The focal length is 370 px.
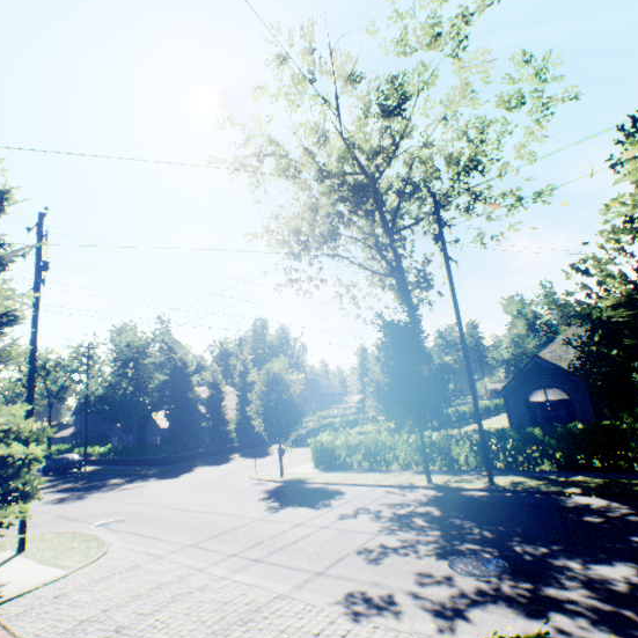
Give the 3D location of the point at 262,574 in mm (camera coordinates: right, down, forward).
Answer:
(-1266, 5669, 7998)

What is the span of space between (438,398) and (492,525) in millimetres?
5563

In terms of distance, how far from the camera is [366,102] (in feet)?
61.5

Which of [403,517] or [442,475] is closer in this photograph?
[403,517]

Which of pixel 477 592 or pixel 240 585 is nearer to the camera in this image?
pixel 477 592

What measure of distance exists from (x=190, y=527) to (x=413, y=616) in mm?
8783

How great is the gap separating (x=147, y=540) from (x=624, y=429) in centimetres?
1706

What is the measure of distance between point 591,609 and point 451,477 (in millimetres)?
10167

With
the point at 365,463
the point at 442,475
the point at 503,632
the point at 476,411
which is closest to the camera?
the point at 503,632

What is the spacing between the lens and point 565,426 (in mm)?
15032

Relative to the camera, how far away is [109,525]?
43.9ft

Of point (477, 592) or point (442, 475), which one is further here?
point (442, 475)

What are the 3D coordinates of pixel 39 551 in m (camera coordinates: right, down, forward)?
(-8.49, 7.09, 10.68)

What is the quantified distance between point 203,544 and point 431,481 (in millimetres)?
9263

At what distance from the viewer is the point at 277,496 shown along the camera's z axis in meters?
15.7

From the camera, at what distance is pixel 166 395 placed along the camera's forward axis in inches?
1562

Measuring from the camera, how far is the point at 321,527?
10.9 metres

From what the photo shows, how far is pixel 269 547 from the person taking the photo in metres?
9.65

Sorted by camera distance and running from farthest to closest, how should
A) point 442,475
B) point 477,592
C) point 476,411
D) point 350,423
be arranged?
point 350,423, point 442,475, point 476,411, point 477,592

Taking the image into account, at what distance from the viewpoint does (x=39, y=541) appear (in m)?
11.8

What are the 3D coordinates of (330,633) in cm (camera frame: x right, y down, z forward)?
(17, 488, 564)

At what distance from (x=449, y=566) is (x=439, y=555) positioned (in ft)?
2.04

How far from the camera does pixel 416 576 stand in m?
7.37
